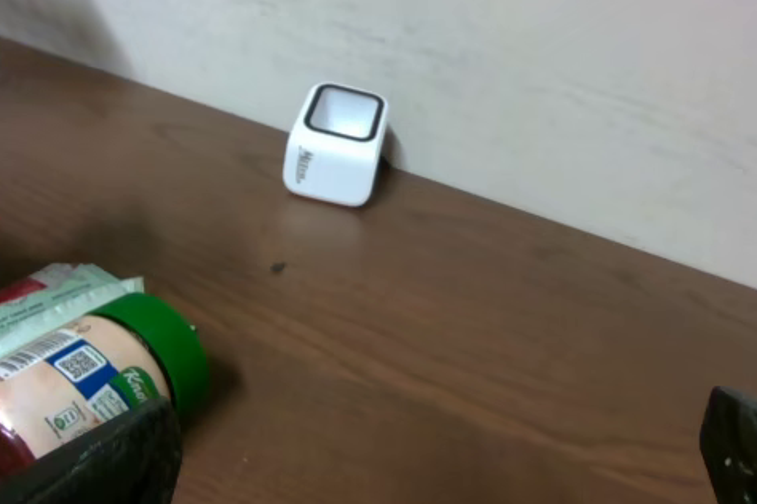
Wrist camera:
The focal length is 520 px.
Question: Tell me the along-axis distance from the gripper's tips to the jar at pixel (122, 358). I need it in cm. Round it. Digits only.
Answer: 11

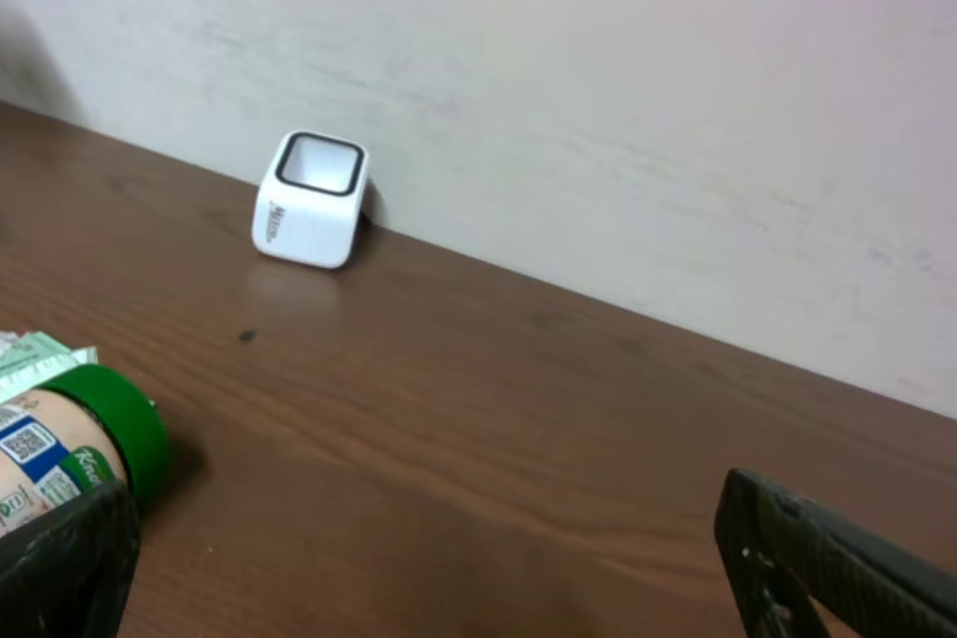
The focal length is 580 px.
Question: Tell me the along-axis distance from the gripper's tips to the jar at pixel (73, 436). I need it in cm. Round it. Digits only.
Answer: 11

